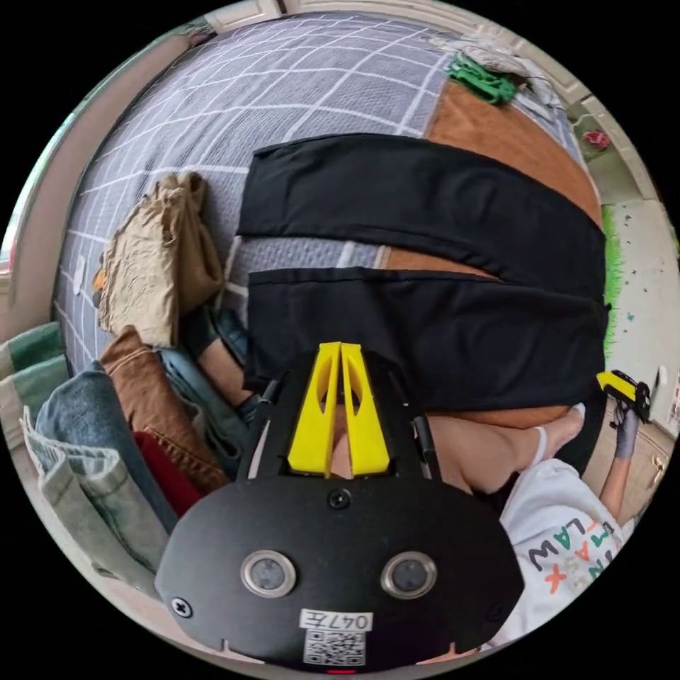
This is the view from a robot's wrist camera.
What's the camera depth reading for the point at column 370, row 326? Roughly is fine. Roughly 33 centimeters
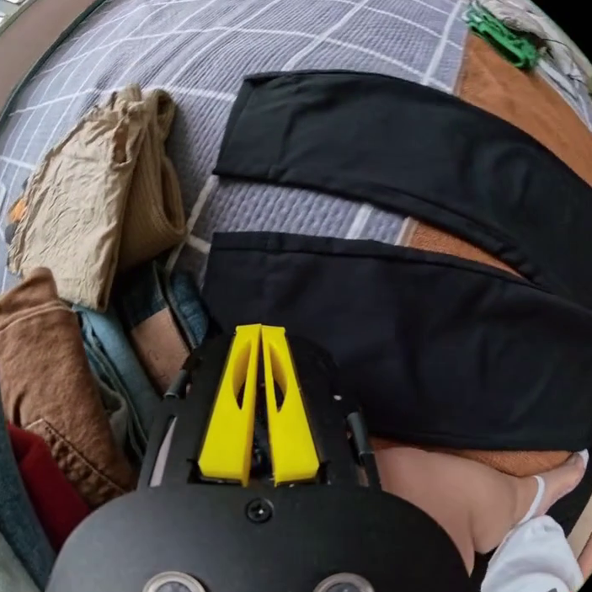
What's the camera depth reading for the point at column 175, row 192? Roughly is fine. Roughly 29 centimeters
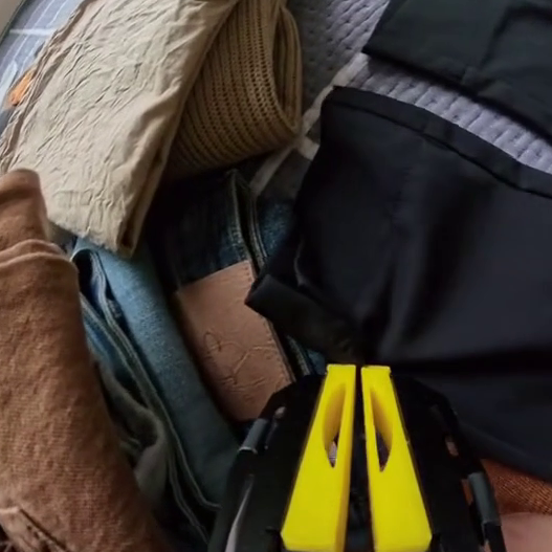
What's the camera depth reading for the point at column 202, row 378? Roughly is fine. Roughly 23 centimeters
